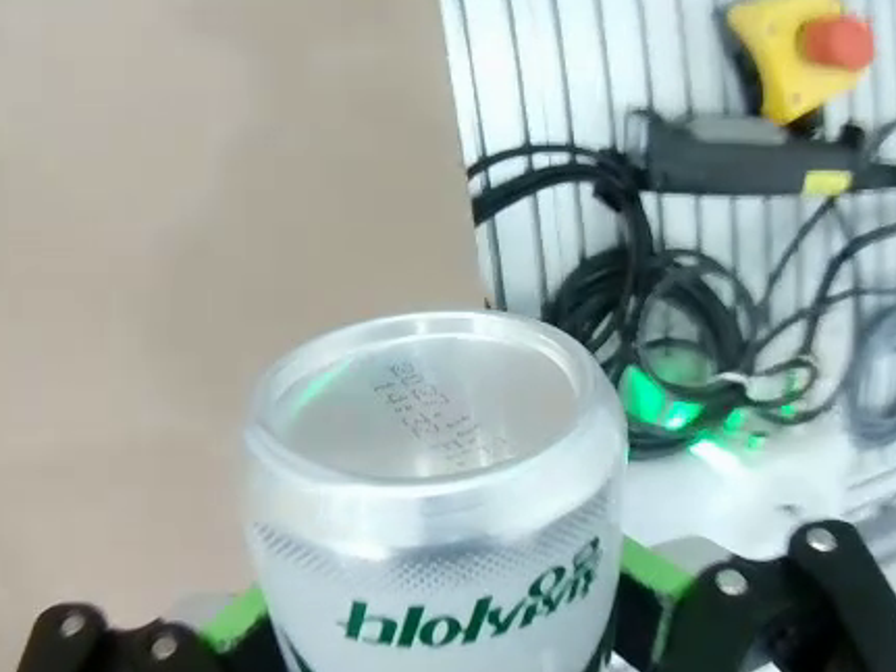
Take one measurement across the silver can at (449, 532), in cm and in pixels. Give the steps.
Real span ≈ 5.0 cm
Opposite edges: (248, 537), (618, 529)
Span in the image = √((618 - 248)² + (537 - 529)²) = 370 px
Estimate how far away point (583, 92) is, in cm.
46.1
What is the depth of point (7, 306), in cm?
30.5
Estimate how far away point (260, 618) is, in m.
0.108
